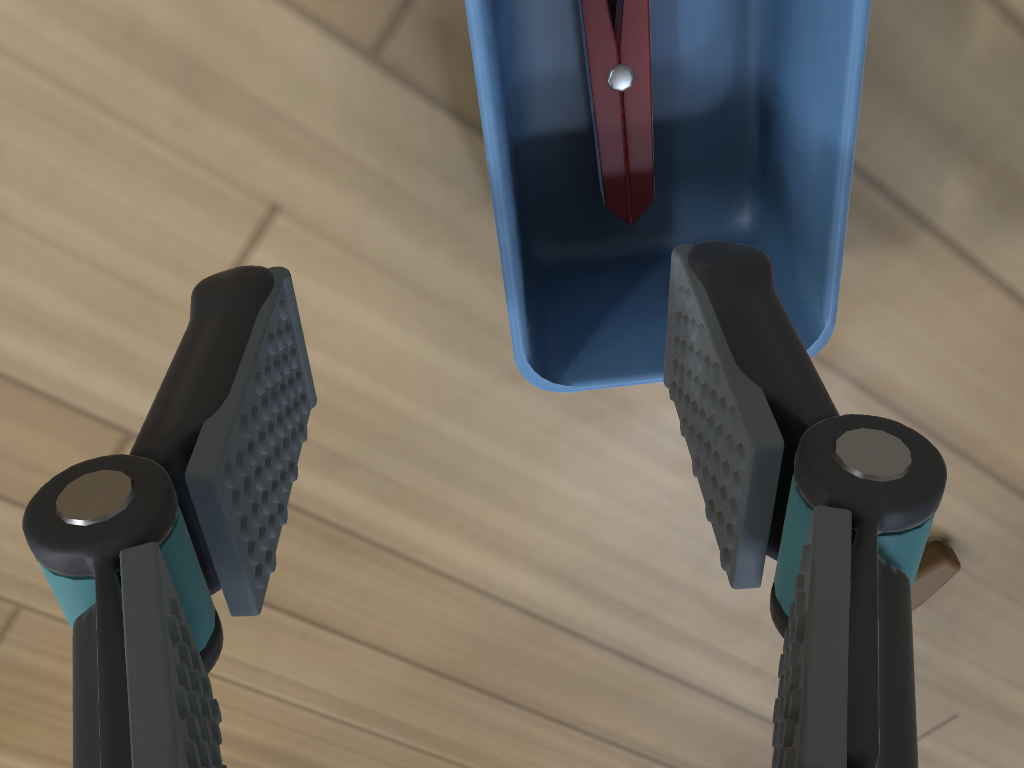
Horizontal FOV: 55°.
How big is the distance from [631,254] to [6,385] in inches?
6.41

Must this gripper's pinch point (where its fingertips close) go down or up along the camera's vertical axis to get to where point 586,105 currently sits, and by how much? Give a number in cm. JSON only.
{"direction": "up", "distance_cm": 5.8}

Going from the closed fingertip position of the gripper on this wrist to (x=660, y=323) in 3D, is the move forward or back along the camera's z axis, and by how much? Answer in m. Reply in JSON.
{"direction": "forward", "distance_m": 0.068}

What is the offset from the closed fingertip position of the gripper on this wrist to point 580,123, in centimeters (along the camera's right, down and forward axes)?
(1.8, -5.5, 7.4)

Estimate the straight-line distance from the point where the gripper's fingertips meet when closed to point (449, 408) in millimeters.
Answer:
125

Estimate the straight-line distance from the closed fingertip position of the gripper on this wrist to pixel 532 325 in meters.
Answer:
0.068

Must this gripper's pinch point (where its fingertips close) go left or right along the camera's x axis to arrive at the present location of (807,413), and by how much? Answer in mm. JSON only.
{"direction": "right", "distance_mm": 36}

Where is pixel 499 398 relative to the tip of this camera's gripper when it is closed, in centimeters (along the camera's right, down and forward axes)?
(0.0, 0.5, 12.3)

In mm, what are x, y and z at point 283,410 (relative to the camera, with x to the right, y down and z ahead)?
(-31, 4, 133)

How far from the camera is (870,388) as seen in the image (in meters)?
0.262

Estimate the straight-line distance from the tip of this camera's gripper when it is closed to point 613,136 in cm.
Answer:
8.6

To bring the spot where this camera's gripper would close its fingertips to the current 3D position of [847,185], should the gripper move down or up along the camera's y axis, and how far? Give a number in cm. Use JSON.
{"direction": "up", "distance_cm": 3.3}

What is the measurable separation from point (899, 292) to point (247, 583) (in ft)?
0.616

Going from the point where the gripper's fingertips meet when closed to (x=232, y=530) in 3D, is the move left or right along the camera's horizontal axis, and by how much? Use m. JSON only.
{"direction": "left", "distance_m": 0.028}

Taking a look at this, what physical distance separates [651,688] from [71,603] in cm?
27.1

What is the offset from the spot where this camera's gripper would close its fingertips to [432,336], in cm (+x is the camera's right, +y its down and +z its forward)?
(-1.7, -1.1, 11.0)

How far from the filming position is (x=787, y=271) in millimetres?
205

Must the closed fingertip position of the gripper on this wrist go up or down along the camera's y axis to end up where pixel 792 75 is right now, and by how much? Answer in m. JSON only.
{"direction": "up", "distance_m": 0.058}

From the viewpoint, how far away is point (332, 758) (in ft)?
1.179

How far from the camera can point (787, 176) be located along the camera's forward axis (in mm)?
198
